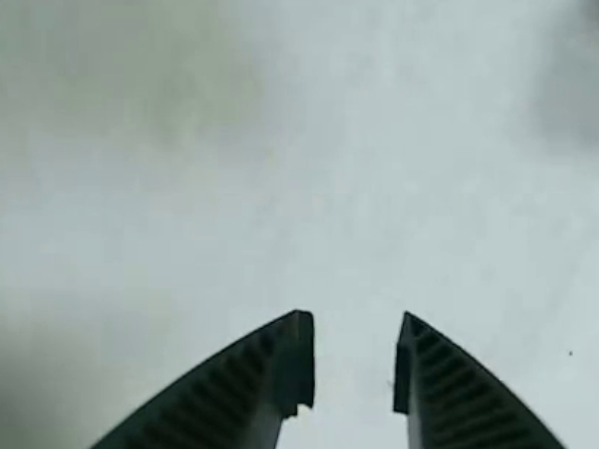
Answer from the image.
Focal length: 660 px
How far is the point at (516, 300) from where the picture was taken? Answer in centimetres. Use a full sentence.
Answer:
The distance between the camera and the point at (516, 300) comes out to 19 centimetres.
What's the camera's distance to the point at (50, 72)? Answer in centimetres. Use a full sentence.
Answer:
From the viewpoint of this photo, the point at (50, 72) is 18 centimetres away.
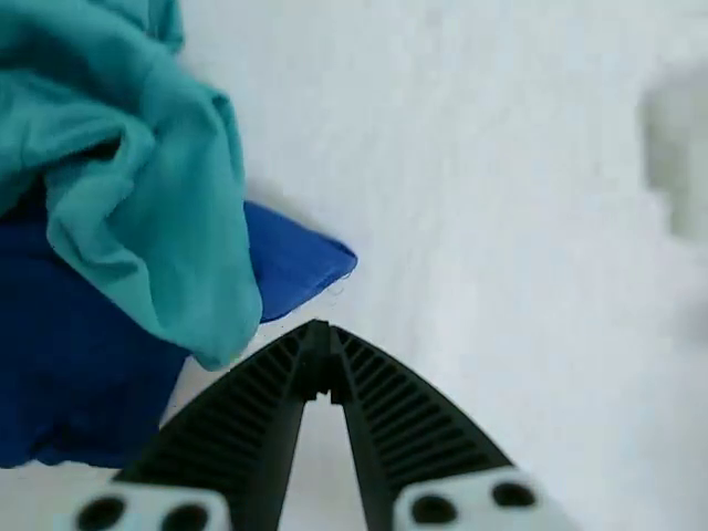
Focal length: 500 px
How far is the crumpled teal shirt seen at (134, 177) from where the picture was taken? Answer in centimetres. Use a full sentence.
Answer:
The distance between the camera and the crumpled teal shirt seen at (134, 177) comes out to 14 centimetres.
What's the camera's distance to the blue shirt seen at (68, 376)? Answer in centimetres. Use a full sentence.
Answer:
From the viewpoint of this photo, the blue shirt seen at (68, 376) is 20 centimetres away.
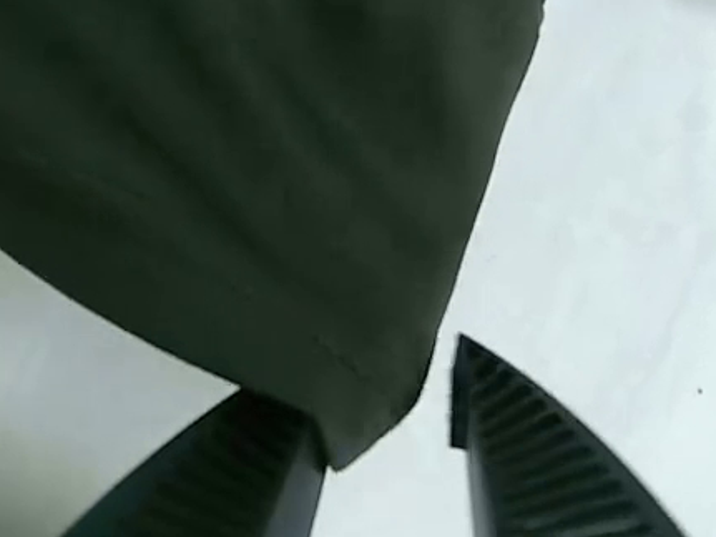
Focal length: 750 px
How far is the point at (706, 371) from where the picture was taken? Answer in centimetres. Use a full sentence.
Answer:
The distance between the camera and the point at (706, 371) comes out to 18 centimetres.
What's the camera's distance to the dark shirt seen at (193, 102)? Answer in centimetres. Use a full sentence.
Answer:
From the viewpoint of this photo, the dark shirt seen at (193, 102) is 15 centimetres away.
